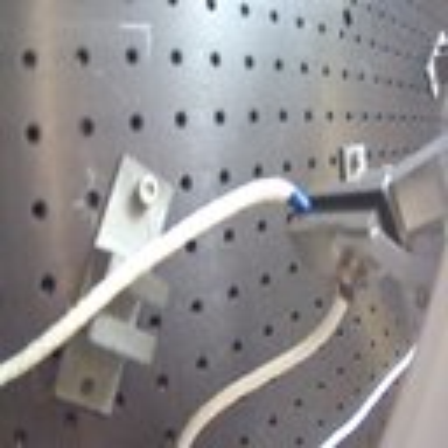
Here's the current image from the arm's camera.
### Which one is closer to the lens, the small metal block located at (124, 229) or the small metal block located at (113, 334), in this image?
the small metal block located at (113, 334)

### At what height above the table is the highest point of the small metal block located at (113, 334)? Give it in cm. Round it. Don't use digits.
three centimetres

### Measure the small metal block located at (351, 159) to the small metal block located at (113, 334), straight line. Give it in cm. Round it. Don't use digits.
twenty-one centimetres

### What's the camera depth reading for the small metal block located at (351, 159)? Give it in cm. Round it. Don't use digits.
twenty-eight centimetres

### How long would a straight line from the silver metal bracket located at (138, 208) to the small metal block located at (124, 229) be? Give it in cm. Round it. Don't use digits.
one centimetre

